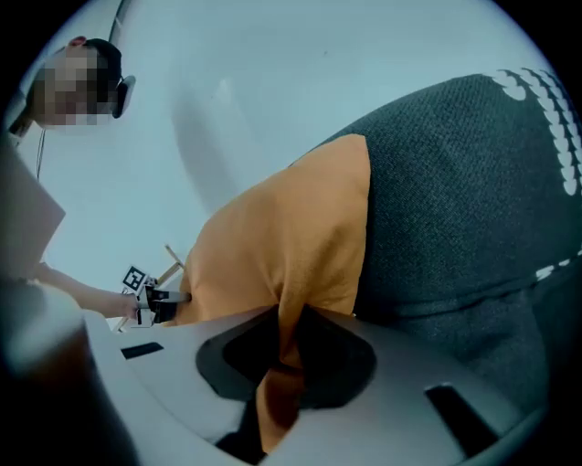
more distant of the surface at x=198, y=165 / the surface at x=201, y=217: the surface at x=201, y=217
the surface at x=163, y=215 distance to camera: 31 inches
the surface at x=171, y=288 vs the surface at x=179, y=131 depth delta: 17 inches
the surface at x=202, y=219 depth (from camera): 23 inches
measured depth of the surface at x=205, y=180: 17 inches
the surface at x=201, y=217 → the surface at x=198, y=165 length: 10 inches
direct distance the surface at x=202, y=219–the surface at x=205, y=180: 9 inches
